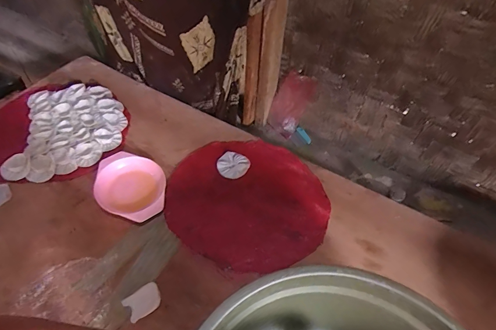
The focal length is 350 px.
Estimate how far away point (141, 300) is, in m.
0.617
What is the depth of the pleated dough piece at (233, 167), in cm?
82.8
